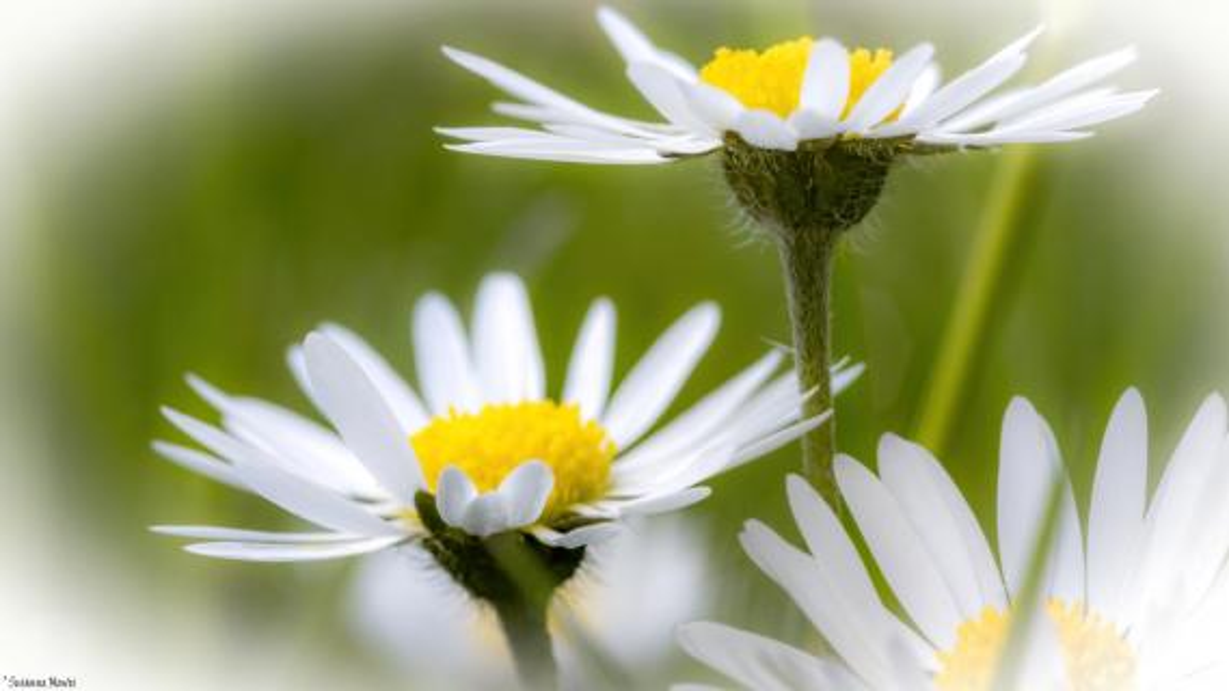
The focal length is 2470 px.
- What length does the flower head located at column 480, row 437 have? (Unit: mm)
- around 25 millimeters
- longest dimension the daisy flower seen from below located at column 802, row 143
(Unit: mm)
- around 24 millimeters
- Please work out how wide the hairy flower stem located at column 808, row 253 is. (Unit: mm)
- around 2 millimeters
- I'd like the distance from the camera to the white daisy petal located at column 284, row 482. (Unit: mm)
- around 78 millimeters
